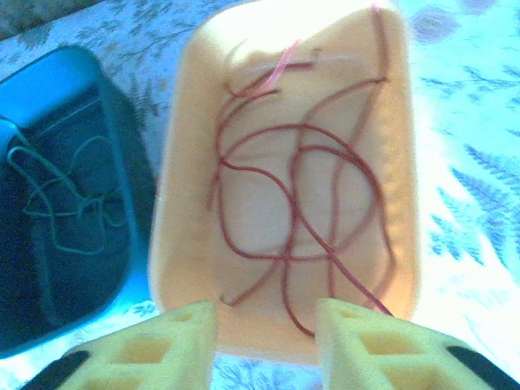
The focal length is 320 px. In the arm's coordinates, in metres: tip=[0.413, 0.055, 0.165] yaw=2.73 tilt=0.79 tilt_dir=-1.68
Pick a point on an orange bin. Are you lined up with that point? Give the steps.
Orange bin: pixel (183, 202)
Where the gripper would land if lowered straight down: (322, 302)
Gap right in the image ~ -0.092 m
Gap up in the image ~ 0.072 m
Image right, in the arm's axes = (cos(yaw), sin(yaw)) = (cos(2.73), sin(2.73)) = (-0.916, 0.400)
Image up, in the arm's axes = (-sin(yaw), cos(yaw)) = (-0.400, -0.916)
Move = gap right * image right + gap up * image up = -0.092 * (-0.916, 0.400) + 0.072 * (-0.400, -0.916) = (0.055, -0.103) m
New position = tip + move = (0.413, 0.055) + (0.055, -0.103) = (0.468, -0.048) m
Distance to move = sqrt(0.055**2 + (-0.103)**2) = 0.117 m
Lined up (within 0.02 m)? 0.117 >= 0.02, so no
